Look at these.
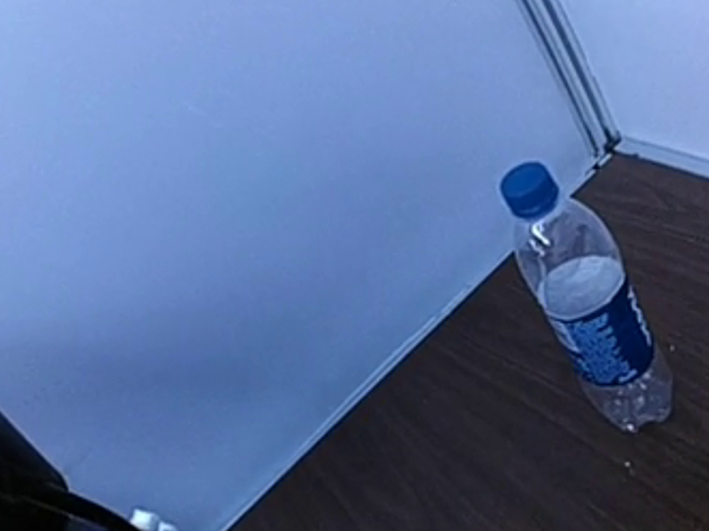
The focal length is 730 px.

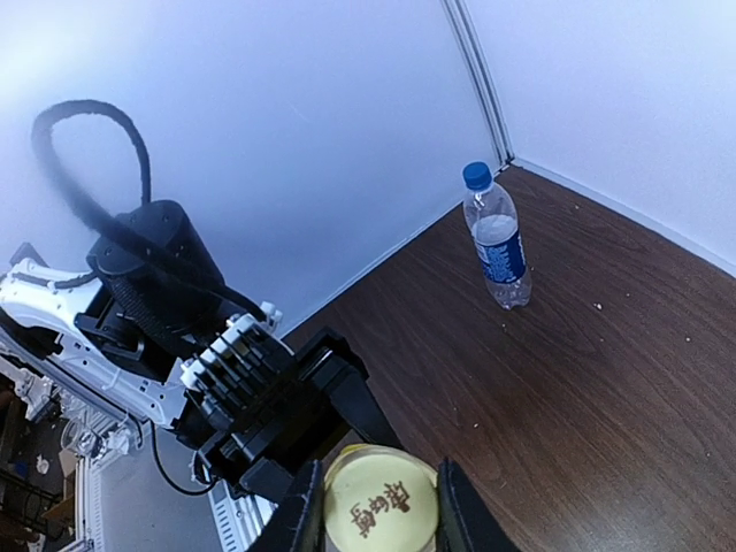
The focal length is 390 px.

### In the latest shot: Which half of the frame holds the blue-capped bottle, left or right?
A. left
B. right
B. right

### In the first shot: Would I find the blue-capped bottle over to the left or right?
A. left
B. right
B. right

